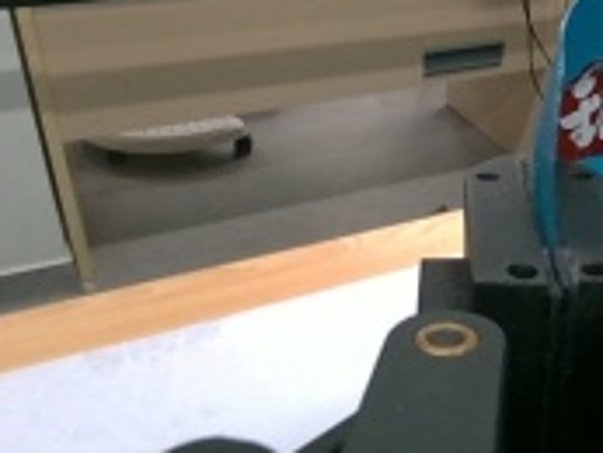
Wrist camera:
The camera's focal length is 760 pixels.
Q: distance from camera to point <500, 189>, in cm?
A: The distance from the camera to point <500, 189> is 10.7 cm.
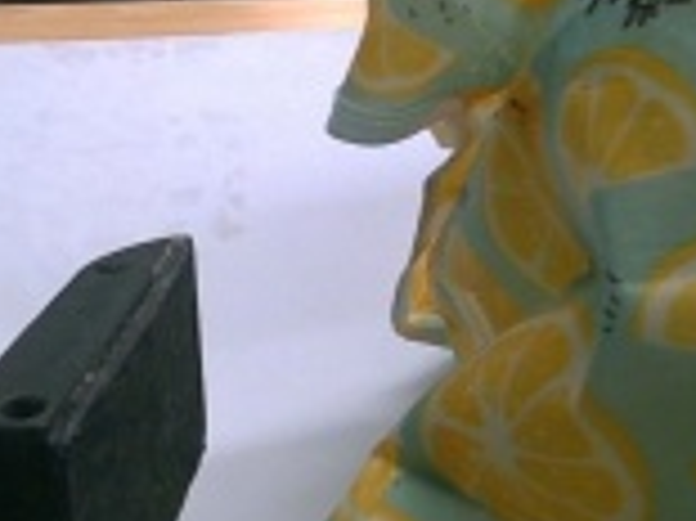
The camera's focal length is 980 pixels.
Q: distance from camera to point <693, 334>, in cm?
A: The distance from the camera to point <693, 334> is 13.2 cm.
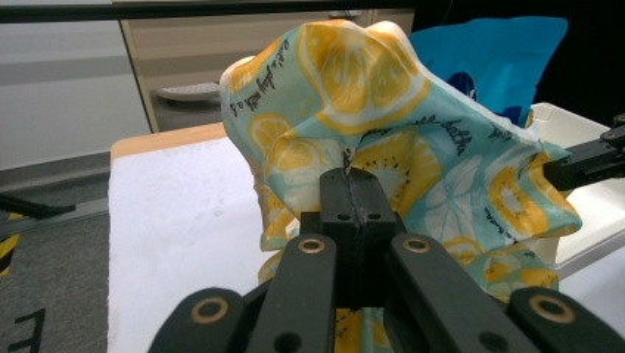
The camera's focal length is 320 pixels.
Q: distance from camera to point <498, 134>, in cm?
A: The distance from the camera to point <498, 134> is 12.3 cm.
